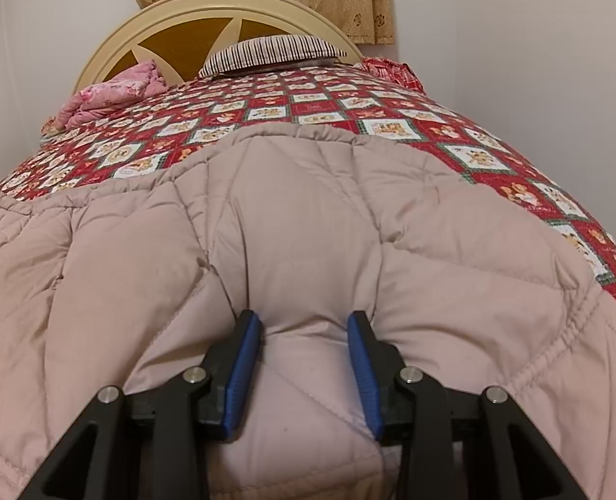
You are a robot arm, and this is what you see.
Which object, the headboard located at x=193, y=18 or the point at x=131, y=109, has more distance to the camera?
The headboard located at x=193, y=18.
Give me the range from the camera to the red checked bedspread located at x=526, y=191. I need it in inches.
10.2 in.
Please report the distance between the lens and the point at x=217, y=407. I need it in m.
0.065 m.
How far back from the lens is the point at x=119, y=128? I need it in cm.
66.1 cm.
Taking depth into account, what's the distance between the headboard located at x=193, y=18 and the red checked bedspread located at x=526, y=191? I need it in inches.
66.8 in.
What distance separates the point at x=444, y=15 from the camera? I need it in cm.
120.5 cm.
